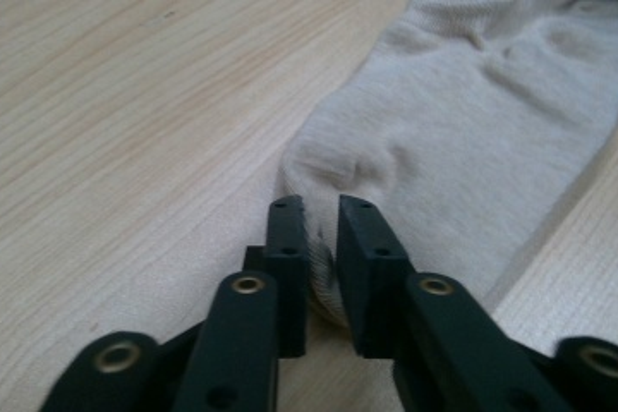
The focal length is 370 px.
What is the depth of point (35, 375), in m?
0.11
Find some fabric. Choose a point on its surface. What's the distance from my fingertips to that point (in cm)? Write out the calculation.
Where the fingertips would meet: at (315, 231), depth ~ 11.4 cm
Fabric: at (459, 134), depth ~ 12.2 cm
Forward = object depth - fingertip depth = 12.2 - 11.4 = 0.8 cm
Right of the fingertips ~ 4.8 cm
Down from the fingertips ~ -3.1 cm
Total distance = sqrt(forward**2 + right**2 + down**2) = sqrt(0.8**2 + 4.8**2 + (-3.1)**2) = 5.8 cm
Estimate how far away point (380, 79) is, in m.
0.14
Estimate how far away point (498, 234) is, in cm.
10.3
